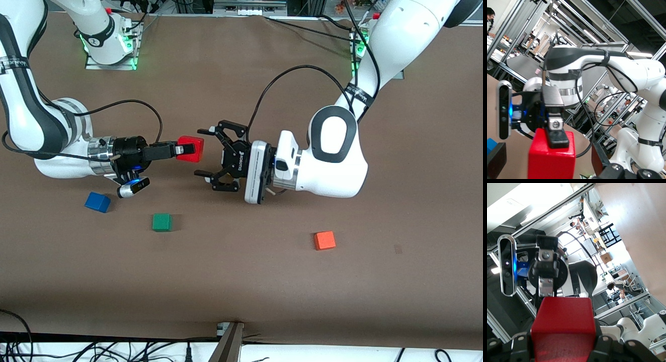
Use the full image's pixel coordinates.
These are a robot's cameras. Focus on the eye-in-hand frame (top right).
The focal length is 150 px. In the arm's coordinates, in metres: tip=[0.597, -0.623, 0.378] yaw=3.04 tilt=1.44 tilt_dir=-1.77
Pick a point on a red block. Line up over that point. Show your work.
Red block: pixel (551, 158)
Going straight down, the gripper lands at: (530, 169)
Error right in the image ~ 0.015 m
Error up in the image ~ 0.006 m
Image right, in the arm's axes = (cos(yaw), sin(yaw)) = (cos(3.04), sin(3.04)) = (-0.995, 0.101)
Image up, in the arm's axes = (-sin(yaw), cos(yaw)) = (-0.101, -0.995)
Move = error right * image right + error up * image up = 0.015 * (-0.995, 0.101) + 0.006 * (-0.101, -0.995) = (-0.016, -0.004) m
New position = tip + move = (0.597, -0.623) + (-0.016, -0.004) = (0.581, -0.627) m
Length of the move = sqrt((-0.016)**2 + (-0.004)**2) = 0.016 m
Lined up before the move (within 0.02 m)? 0.016 < 0.02, so yes
